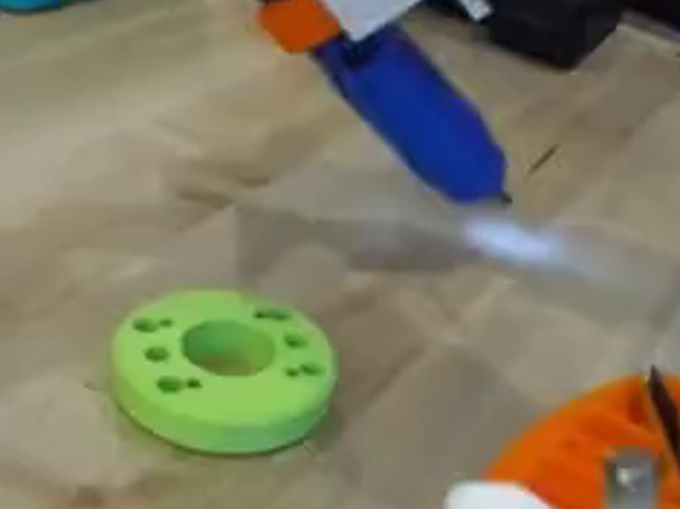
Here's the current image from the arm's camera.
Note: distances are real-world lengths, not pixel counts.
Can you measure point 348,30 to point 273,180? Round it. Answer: roughly 15 centimetres
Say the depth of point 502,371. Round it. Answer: roughly 48 centimetres
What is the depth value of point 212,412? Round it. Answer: roughly 39 centimetres
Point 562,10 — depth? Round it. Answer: roughly 81 centimetres
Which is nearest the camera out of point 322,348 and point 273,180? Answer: point 322,348
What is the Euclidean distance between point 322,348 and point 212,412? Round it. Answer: roughly 6 centimetres
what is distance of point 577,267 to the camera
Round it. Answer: roughly 57 centimetres
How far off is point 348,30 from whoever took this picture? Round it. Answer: roughly 46 centimetres
